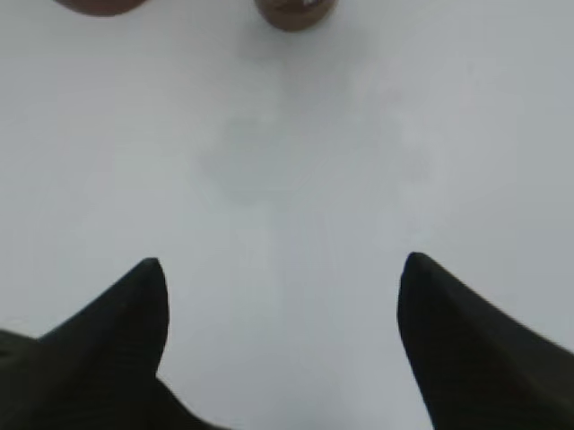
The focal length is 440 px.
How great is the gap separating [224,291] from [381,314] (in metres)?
0.105

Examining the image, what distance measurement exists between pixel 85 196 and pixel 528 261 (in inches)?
11.61

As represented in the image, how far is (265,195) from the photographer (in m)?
0.294

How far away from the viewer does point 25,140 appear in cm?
30.5

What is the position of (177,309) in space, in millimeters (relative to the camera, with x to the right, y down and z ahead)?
(-75, 74, 296)

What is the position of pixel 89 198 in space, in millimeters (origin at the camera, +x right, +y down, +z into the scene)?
(-136, 0, 302)

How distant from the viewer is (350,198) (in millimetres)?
291

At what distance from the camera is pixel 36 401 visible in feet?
0.203

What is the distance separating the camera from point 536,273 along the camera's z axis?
28.2cm

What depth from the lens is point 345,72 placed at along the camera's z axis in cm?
29.3

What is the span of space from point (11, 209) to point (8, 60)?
10.3 centimetres

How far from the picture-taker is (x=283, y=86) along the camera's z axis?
0.296 metres

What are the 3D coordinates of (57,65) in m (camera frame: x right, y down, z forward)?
(-0.159, -0.092, 0.306)

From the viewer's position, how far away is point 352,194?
29.1 centimetres

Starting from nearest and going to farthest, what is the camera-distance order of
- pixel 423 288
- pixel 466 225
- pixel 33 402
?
pixel 33 402, pixel 423 288, pixel 466 225

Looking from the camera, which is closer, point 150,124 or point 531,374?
point 531,374

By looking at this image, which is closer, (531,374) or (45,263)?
(531,374)

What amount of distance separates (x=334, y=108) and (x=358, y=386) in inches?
7.21

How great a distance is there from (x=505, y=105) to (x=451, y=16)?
0.068 metres

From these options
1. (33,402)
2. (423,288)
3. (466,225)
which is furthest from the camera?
(466,225)

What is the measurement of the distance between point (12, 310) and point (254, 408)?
0.178 m

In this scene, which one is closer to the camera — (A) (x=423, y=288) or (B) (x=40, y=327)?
(A) (x=423, y=288)

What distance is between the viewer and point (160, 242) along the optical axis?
29.8 cm
